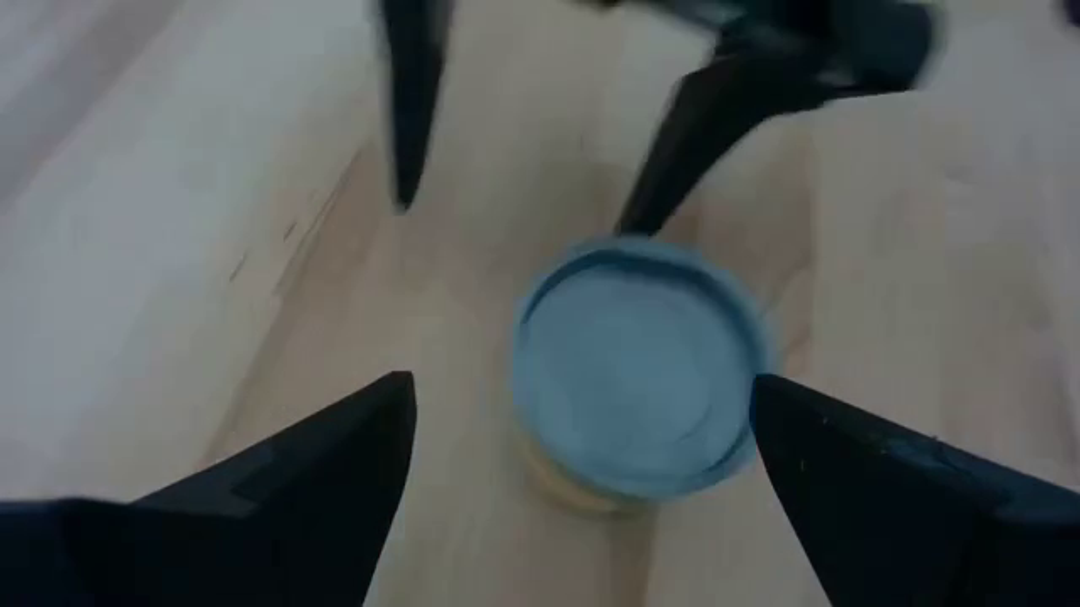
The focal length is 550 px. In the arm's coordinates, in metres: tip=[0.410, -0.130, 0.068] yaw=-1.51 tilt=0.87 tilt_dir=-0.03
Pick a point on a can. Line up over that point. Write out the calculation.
Can: at (638, 371)
Going straight down, the gripper lands at: (581, 429)
Gap right in the image ≈ 0.014 m
Gap up in the image ≈ 0.015 m
Image right, in the arm's axes = (cos(yaw), sin(yaw)) = (cos(-1.51), sin(-1.51)) = (0.061, -0.998)
Image up, in the arm's axes = (-sin(yaw), cos(yaw)) = (0.998, 0.061)
Move = gap right × image right + gap up × image up = 0.014 × (0.061, -0.998) + 0.015 × (0.998, 0.061) = (0.016, -0.013) m
Goal = tip + move = (0.410, -0.130) + (0.016, -0.013) = (0.426, -0.143) m
Length of the move = √(0.016² + (-0.013)²) = 0.021 m
Lined up before moving (within 0.02 m)? 0.021 ≥ 0.02, so no
